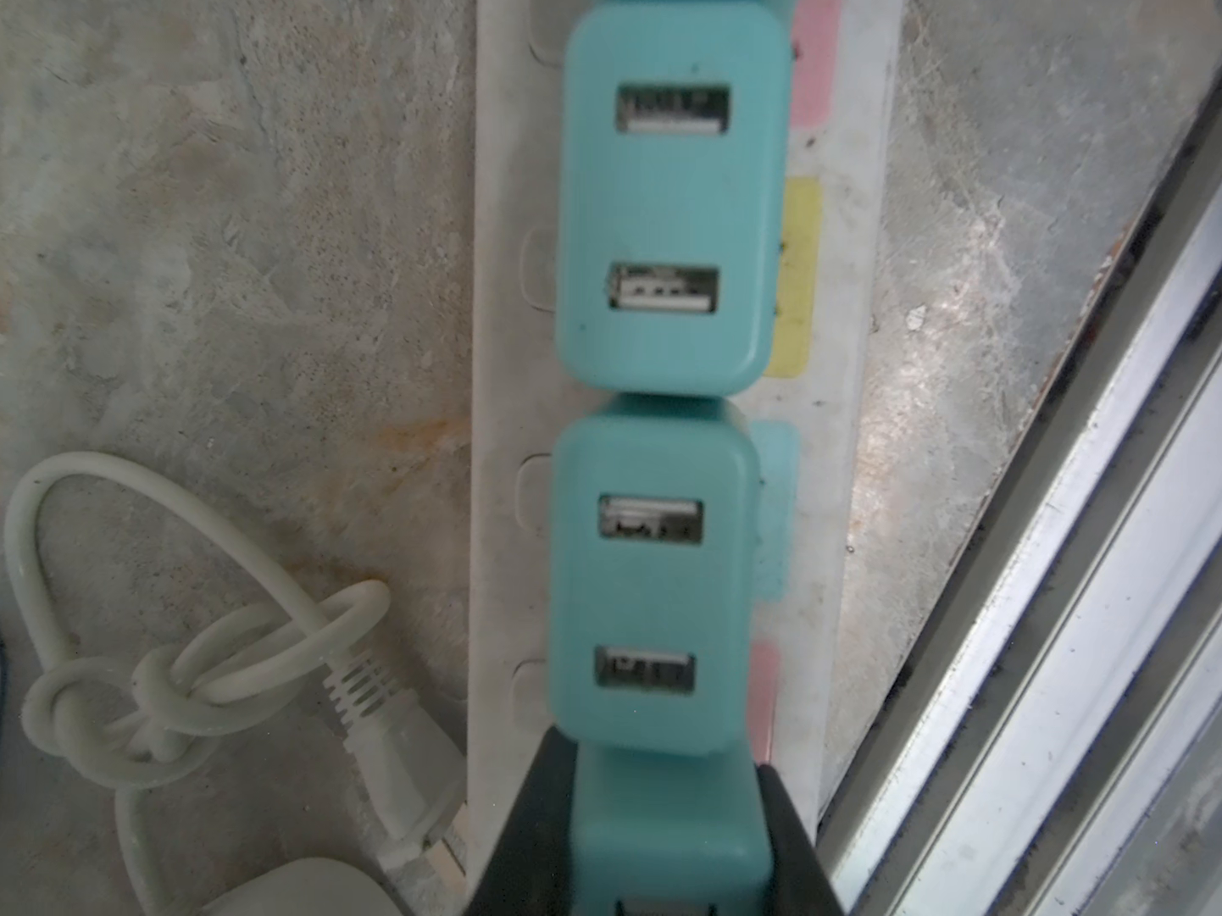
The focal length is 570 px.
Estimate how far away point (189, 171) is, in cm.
14.6
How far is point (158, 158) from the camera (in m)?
0.146
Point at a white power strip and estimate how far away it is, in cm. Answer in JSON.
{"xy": [501, 358], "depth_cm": 11.3}
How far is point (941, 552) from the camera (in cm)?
14.1
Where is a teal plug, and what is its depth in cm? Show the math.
Location: (669, 855)
Endpoints: (569, 828), (766, 828)
Size in pixels = 766 - 569 = 197 px
Actual size ≈ 2.2 cm
Distance from the camera = focal length × actual size / size in pixels = 570 × 2.2 / 197 = 6.4 cm
